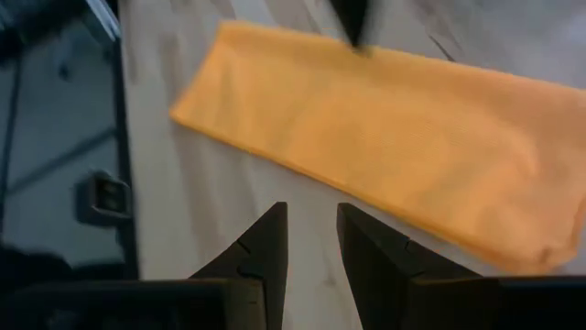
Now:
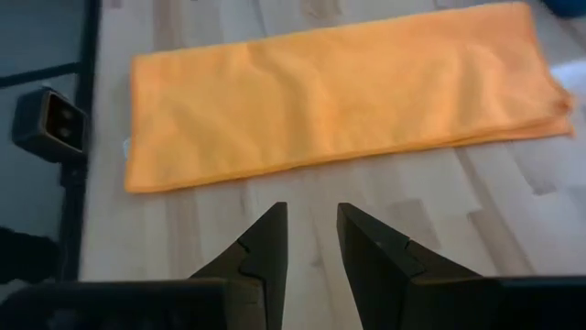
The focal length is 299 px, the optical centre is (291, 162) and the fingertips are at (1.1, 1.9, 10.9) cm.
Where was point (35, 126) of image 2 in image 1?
[87, 206]
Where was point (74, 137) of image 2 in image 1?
[120, 208]
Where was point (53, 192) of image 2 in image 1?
[115, 251]
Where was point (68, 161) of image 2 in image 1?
[120, 225]
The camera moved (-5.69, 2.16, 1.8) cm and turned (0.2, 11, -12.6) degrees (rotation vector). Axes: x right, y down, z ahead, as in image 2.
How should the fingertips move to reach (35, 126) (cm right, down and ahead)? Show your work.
In image 1: (87, 206)
Lens distortion: small
Without the rotation = (87, 206) rotated by (-0.2, -11, 12.6) degrees = (-17, 154)
Disparity in x = -17 - 35 = -52 px
Pixels from centre = -17 - 291 = -308 px
Depth = (focal length * move right - pixels from centre * move ahead) / disparity = (299 * (-5.69) - (-308) * 1.8) / (-52) = (-1701.31 - (-554.4)) / (-52) = -1146.91 / (-52) = 22.1 cm
Right of the camera ~ -19.2 cm
Down from the camera ~ -2.7 cm
From the fingertips = (right, down, depth) - fingertips = (-19.2, -2.7, 22.1) - (1.1, 1.9, 10.9) = (-20.3, -4.6, 11.2) cm
Would closing now pinch that exact spot? no
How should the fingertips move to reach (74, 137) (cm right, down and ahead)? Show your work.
In image 1: (120, 208)
Lens distortion: small
Without the rotation = (120, 208) rotated by (-0.2, -11, 12.6) degrees = (26, 165)
Disparity in x = 26 - 74 = -48 px
Pixels from centre = 26 - 291 = -265 px
Depth = (focal length * move right - pixels from centre * move ahead) / disparity = (299 * (-5.69) - (-265) * 1.8) / (-48) = (-1701.31 - (-477)) / (-48) = -1224.31 / (-48) = 25.5 cm
Right of the camera ~ -18.8 cm
Down from the camera ~ -2.1 cm
From the fingertips = (right, down, depth) - fingertips = (-18.8, -2.1, 25.5) - (1.1, 1.9, 10.9) = (-19.9, -4.0, 14.6) cm
Would closing now pinch that exact spot? no
